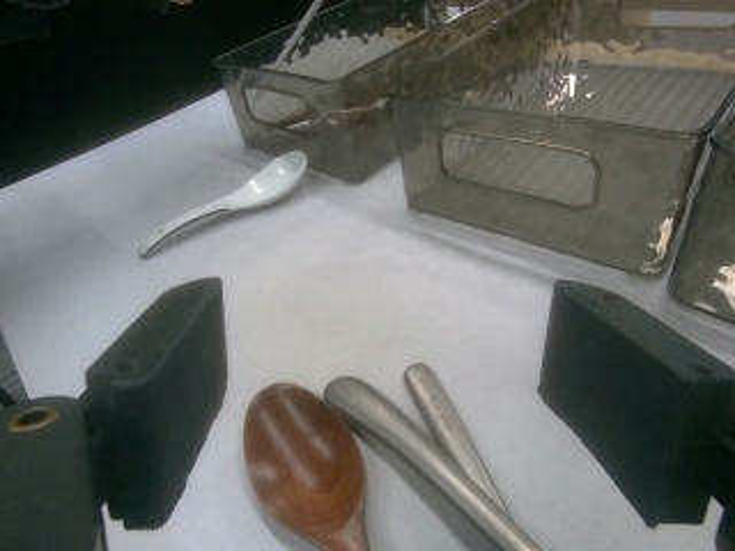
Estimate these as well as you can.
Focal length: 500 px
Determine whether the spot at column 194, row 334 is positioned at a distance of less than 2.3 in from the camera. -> no
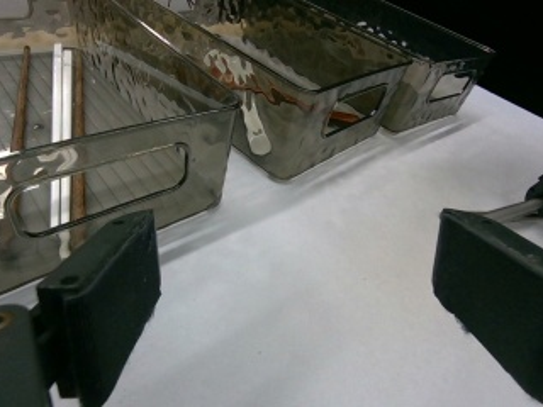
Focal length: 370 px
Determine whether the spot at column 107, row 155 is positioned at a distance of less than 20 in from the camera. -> yes
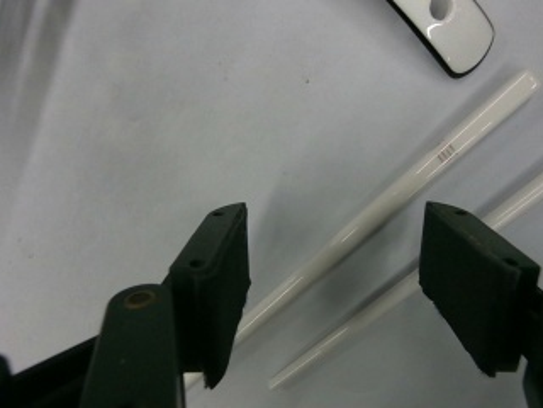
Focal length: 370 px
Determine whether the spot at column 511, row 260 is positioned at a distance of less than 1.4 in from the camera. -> no
